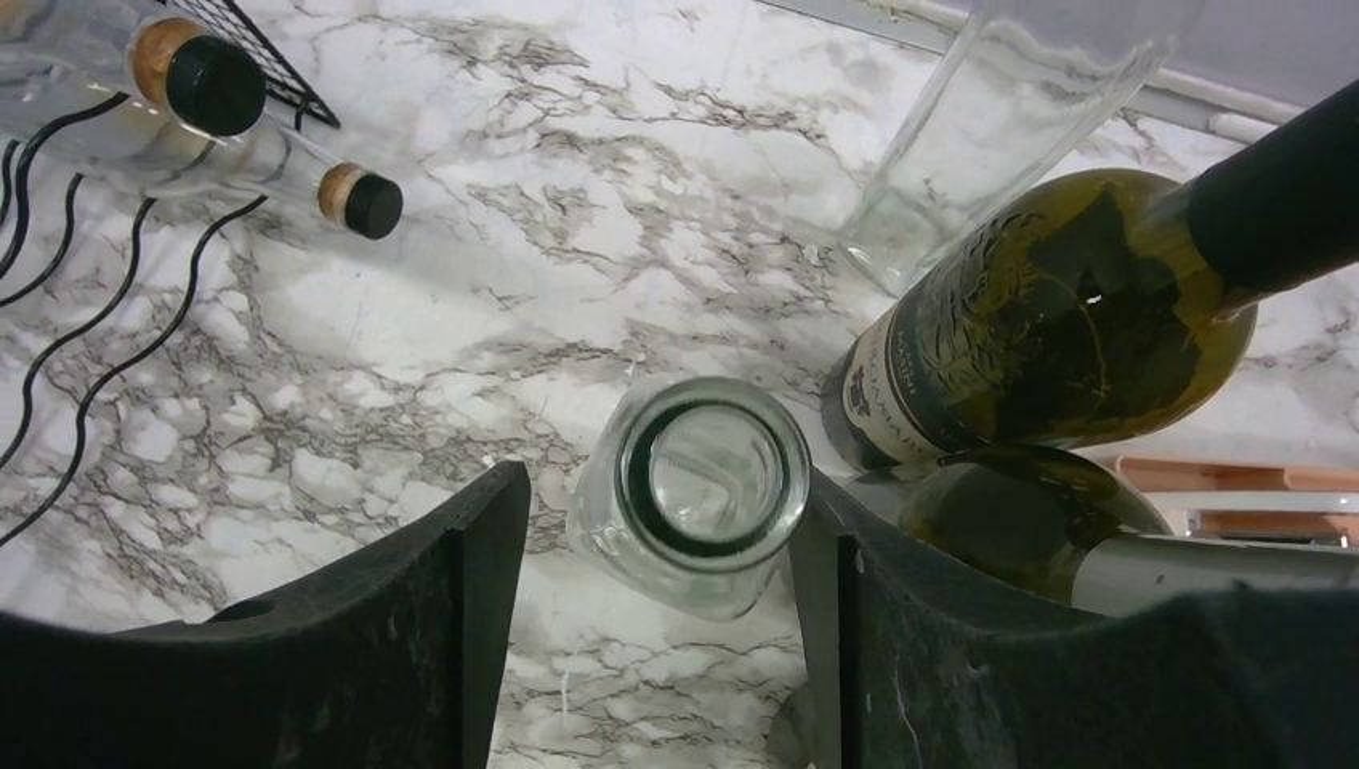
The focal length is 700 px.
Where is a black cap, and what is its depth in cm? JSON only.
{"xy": [213, 79], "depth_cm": 21.1}
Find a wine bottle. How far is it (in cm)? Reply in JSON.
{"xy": [1068, 335], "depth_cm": 16.9}
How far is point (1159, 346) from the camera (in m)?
0.16
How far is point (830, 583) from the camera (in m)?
0.10
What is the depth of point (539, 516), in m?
0.35
